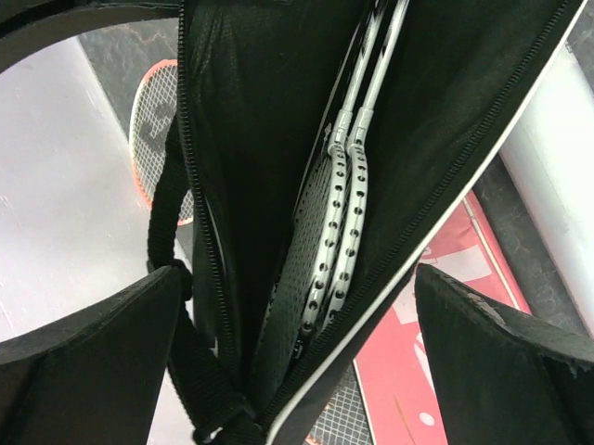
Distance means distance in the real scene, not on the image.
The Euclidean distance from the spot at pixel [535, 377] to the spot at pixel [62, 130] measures 0.681 m.
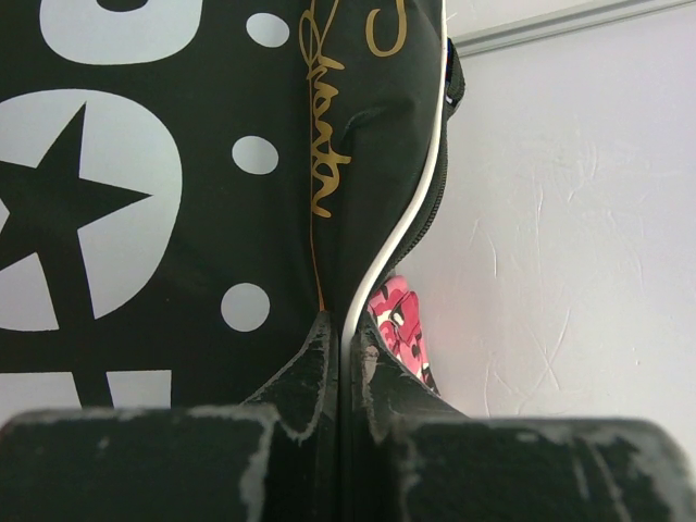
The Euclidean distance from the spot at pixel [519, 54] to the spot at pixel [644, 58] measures 0.178 m.
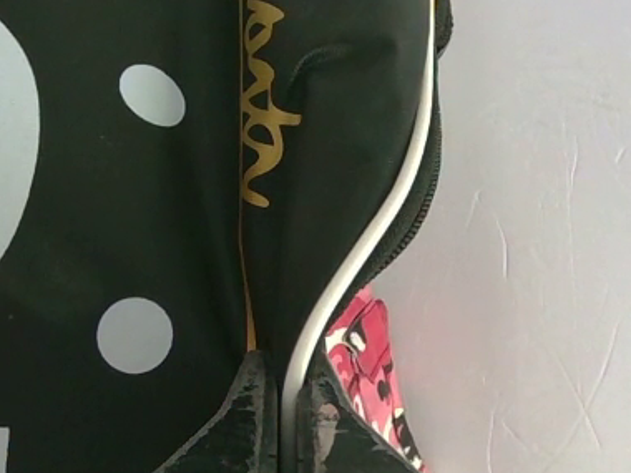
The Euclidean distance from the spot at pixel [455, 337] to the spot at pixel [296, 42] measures 0.699 m.
